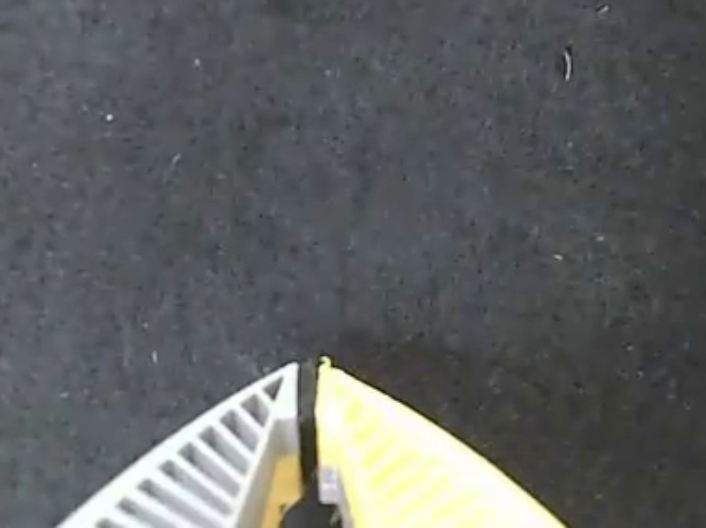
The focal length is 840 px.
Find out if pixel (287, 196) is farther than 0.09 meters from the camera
yes
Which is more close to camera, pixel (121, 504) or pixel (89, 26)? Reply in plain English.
Measured from the camera, the closer of pixel (121, 504) and pixel (89, 26) is pixel (121, 504).
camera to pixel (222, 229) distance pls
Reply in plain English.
Seen from the camera, pixel (222, 229) lies at a depth of 0.135 meters.
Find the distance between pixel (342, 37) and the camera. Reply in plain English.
The distance from the camera to pixel (342, 37) comes out to 0.137 meters.
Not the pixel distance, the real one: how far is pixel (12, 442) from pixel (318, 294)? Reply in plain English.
Straight-line distance, pixel (12, 442) to pixel (318, 294): 0.054 meters.
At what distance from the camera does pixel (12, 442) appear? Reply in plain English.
The distance between the lens and pixel (12, 442) is 0.134 meters.
